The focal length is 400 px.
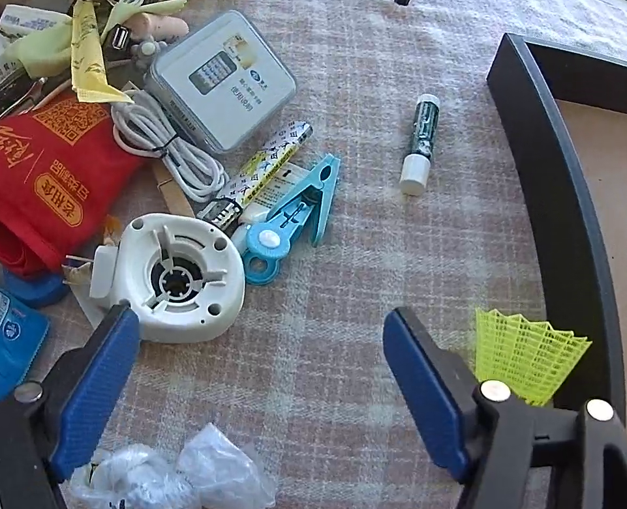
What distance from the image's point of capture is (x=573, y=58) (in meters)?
0.22

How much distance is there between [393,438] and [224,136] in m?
0.17

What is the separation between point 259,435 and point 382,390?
0.197 feet

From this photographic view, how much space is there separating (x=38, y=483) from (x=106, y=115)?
19.9 cm

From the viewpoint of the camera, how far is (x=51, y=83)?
213 millimetres

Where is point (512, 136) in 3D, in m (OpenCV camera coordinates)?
(0.132, -0.072, 0.232)

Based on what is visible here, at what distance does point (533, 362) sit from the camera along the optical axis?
0.534 feet

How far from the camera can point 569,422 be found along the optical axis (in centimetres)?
6.9

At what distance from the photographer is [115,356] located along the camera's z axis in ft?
0.28

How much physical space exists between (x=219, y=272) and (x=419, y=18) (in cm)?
26.7

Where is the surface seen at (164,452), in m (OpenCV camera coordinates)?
(-0.067, 0.097, 0.166)

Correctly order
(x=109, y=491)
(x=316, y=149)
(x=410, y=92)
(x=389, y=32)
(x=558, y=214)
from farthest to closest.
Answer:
(x=389, y=32) → (x=410, y=92) → (x=316, y=149) → (x=558, y=214) → (x=109, y=491)

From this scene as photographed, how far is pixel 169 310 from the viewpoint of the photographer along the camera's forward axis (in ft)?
0.49

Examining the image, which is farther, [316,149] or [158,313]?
[316,149]

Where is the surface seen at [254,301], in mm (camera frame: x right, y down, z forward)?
(-29, 23, 196)

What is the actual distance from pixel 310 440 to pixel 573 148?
19.9cm

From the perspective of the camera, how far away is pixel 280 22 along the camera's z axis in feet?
0.90

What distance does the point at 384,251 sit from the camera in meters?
0.21

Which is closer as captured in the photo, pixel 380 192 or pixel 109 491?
pixel 109 491

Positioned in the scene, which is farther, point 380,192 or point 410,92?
point 410,92

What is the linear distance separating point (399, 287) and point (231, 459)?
0.11 m

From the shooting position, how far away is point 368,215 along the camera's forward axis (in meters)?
0.21

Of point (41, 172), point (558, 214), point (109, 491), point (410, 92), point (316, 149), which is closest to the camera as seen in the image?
point (109, 491)
